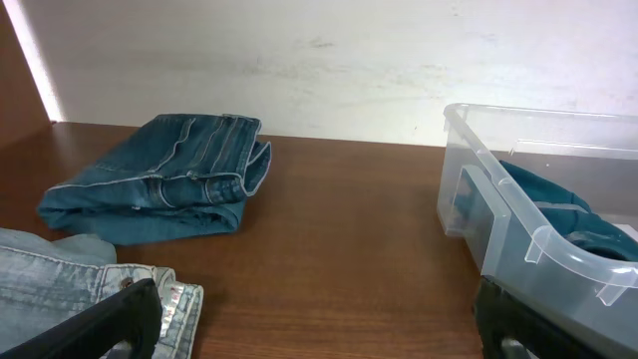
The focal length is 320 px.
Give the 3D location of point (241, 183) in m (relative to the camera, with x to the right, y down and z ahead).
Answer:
(-0.087, 0.004, 0.361)

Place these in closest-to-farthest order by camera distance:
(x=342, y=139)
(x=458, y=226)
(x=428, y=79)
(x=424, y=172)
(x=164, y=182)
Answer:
(x=164, y=182)
(x=458, y=226)
(x=424, y=172)
(x=428, y=79)
(x=342, y=139)

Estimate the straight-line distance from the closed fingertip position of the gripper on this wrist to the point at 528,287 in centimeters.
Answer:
19.0

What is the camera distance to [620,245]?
28.6cm

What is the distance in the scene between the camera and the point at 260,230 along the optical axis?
0.39 meters

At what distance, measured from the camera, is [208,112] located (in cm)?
62.0

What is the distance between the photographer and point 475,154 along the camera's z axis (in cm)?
28.6

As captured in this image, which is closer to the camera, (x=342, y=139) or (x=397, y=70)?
(x=397, y=70)

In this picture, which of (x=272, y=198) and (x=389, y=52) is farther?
(x=389, y=52)

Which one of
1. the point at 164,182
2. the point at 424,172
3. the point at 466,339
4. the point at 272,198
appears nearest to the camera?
the point at 466,339

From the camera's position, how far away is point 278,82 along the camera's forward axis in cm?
58.2

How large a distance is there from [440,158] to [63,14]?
0.70m

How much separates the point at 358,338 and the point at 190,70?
52.7 centimetres

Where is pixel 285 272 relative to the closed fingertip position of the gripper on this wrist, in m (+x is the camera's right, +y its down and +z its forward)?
(-0.034, 0.060, 0.233)

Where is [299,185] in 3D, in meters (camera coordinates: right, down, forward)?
(-0.030, 0.009, 0.474)

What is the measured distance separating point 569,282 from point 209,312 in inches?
10.48

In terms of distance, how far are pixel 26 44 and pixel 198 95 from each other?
314 millimetres

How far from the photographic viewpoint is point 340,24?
20.77 inches

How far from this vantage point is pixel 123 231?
35.2cm

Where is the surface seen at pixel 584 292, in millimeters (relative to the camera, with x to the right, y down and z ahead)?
(144, 61, 175)

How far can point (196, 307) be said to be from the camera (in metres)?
0.26

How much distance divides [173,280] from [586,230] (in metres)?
0.38

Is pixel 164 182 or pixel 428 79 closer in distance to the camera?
pixel 164 182

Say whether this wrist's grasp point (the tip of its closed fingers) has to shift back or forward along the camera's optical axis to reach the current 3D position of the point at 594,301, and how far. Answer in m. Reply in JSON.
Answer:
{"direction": "forward", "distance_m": 0.079}

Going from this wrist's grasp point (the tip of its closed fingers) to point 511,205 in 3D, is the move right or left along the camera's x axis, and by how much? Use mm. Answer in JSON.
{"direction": "right", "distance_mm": 129}

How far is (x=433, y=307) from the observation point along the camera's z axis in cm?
29.9

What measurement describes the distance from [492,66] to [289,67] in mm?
347
